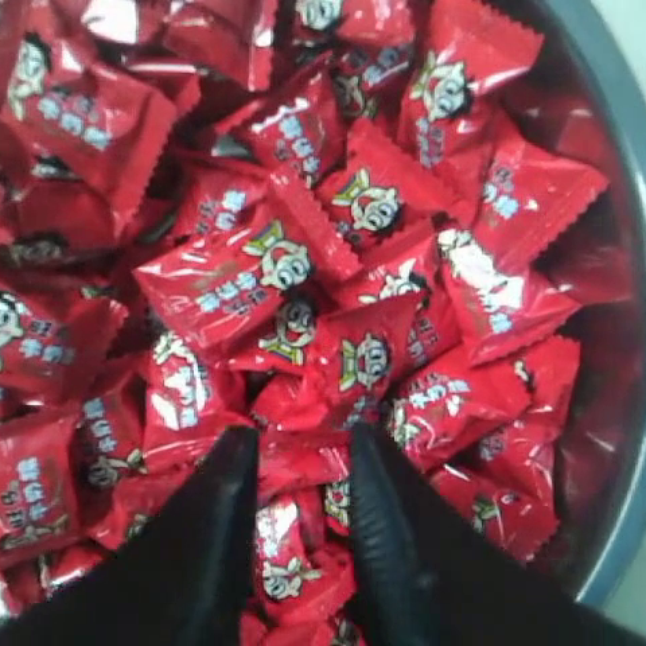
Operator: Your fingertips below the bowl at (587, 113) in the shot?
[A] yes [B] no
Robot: A
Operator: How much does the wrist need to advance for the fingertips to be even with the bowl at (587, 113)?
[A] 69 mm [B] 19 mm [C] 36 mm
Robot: C
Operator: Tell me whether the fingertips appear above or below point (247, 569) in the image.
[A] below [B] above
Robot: B
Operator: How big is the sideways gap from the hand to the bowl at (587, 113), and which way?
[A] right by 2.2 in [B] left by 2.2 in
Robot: A
